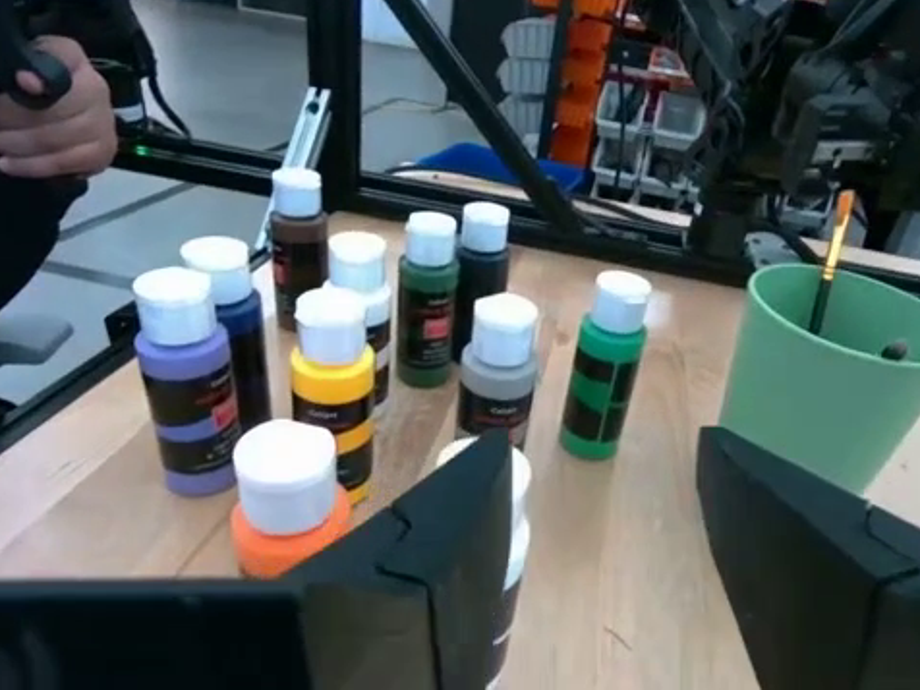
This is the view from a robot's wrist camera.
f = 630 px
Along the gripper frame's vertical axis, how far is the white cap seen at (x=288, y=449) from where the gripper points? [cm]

3.2cm down.

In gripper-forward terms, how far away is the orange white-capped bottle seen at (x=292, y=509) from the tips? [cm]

4.8cm.

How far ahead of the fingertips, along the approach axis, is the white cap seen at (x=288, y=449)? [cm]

5.6cm.

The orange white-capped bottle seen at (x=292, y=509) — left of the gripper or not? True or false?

True.

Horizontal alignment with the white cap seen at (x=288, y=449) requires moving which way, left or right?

Left.

